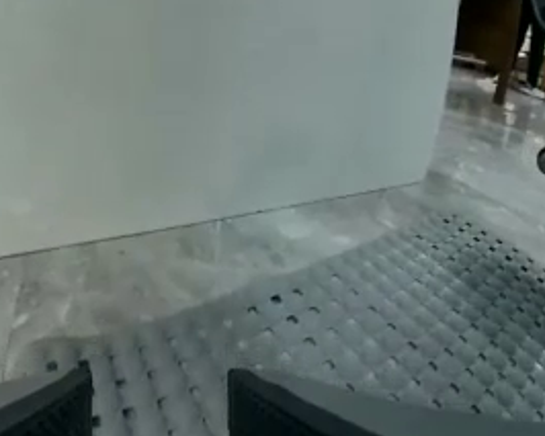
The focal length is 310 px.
Looking at this photo, what's the depth of the spot at pixel (406, 185)? Round it. Reply in plain English. -> Looking through the camera, the spot at pixel (406, 185) is about 58 centimeters away.
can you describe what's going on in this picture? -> a dark two-fingered gripper is at the bottom of the view, over a grey textured surface with rows of small dark marks. behind that there's a shiny, mottled floor and a big plain pale panel. something brown and a bit of dark clutter show in the top right corner.
depth from camera for the spot at pixel (439, 105)
Round it. Reply in plain English. -> The image puts the spot at pixel (439, 105) at a depth of 56 centimeters.
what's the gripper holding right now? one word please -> nothing
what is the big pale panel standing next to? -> it's next to the grey textured surface with the small dark marks.
Ranking the spot at pixel (431, 242) and the mat at (425, 316) by distance from the camera, which comes out farther? Reply in plain English. -> Out of the spot at pixel (431, 242) and the mat at (425, 316), the one further from the camera is the spot at pixel (431, 242).
